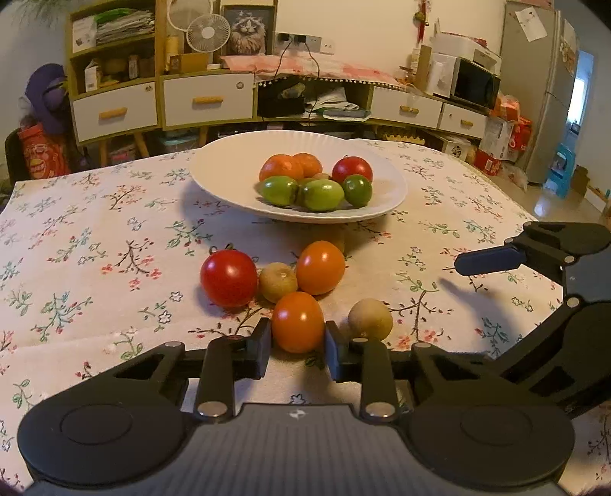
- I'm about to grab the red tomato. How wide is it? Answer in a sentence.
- From the image, the width of the red tomato is estimated at 0.036 metres.
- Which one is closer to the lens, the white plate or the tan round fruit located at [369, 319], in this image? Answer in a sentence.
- Between the white plate and the tan round fruit located at [369, 319], the one closer to the camera is the tan round fruit.
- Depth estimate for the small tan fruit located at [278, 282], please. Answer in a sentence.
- Looking through the camera, the small tan fruit located at [278, 282] is about 0.174 metres away.
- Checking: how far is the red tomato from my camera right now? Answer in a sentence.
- Measured from the camera, the red tomato is 0.166 metres away.
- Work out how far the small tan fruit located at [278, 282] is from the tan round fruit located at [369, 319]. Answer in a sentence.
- As the crow flies, the small tan fruit located at [278, 282] to the tan round fruit located at [369, 319] is 0.059 metres.
